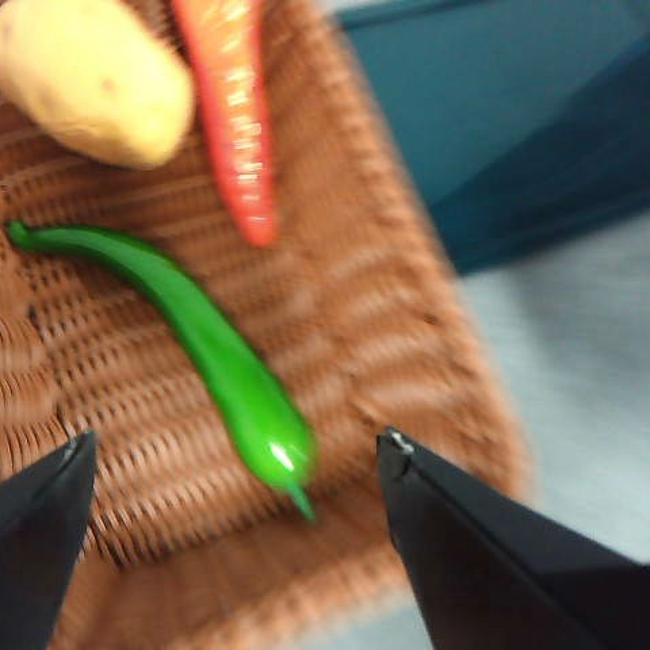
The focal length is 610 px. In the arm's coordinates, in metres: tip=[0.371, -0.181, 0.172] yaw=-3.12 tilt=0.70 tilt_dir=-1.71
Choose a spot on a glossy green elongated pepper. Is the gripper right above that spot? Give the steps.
Glossy green elongated pepper: pixel (190, 332)
Spot straight below the gripper: (196, 494)
Offset right in the image ≈ -0.006 m
Offset up in the image ≈ 0.064 m
Image right, in the arm's axes = (cos(yaw), sin(yaw)) = (cos(-3.12), sin(-3.12)) = (-1.000, -0.022)
Image up, in the arm's axes = (-sin(yaw), cos(yaw)) = (0.022, -1.000)
Move = offset right × image right + offset up × image up = -0.006 × (-1.000, -0.022) + 0.064 × (0.022, -1.000) = (0.007, -0.064) m
Goal = tip + move = (0.371, -0.181) + (0.007, -0.064) = (0.378, -0.245) m
Distance to move = √(0.007² + (-0.064)²) = 0.064 m
Lined up (within 0.02 m)? 0.064 ≥ 0.02, so no
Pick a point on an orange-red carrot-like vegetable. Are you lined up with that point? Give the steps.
Orange-red carrot-like vegetable: pixel (236, 114)
Spot straight below the gripper: (196, 494)
Offset right in the image ≈ 0.013 m
Offset up in the image ≈ 0.167 m
Image right, in the arm's axes = (cos(yaw), sin(yaw)) = (cos(-3.12), sin(-3.12)) = (-1.000, -0.022)
Image up, in the arm's axes = (-sin(yaw), cos(yaw)) = (0.022, -1.000)
Move = offset right × image right + offset up × image up = 0.013 × (-1.000, -0.022) + 0.167 × (0.022, -1.000) = (-0.009, -0.167) m
Goal = tip + move = (0.371, -0.181) + (-0.009, -0.167) = (0.362, -0.348) m
Distance to move = √((-0.009)² + (-0.167)²) = 0.167 m
Lined up (within 0.02 m)? 0.167 ≥ 0.02, so no
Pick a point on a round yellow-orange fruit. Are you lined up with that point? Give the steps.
Round yellow-orange fruit: pixel (87, 80)
Spot straight below the gripper: (196, 494)
Offset right in the image ≈ -0.052 m
Offset up in the image ≈ 0.160 m
Image right, in the arm's axes = (cos(yaw), sin(yaw)) = (cos(-3.12), sin(-3.12)) = (-1.000, -0.022)
Image up, in the arm's axes = (-sin(yaw), cos(yaw)) = (0.022, -1.000)
Move = offset right × image right + offset up × image up = -0.052 × (-1.000, -0.022) + 0.160 × (0.022, -1.000) = (0.056, -0.159) m
Goal = tip + move = (0.371, -0.181) + (0.056, -0.159) = (0.427, -0.340) m
Distance to move = √(0.056² + (-0.159)²) = 0.169 m
Lined up (within 0.02 m)? 0.169 ≥ 0.02, so no
